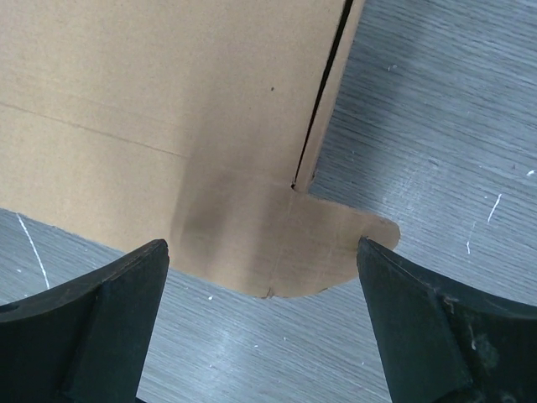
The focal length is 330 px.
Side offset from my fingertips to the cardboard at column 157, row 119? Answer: From here, 45 mm left.
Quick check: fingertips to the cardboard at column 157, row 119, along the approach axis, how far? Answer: Approximately 39 mm.
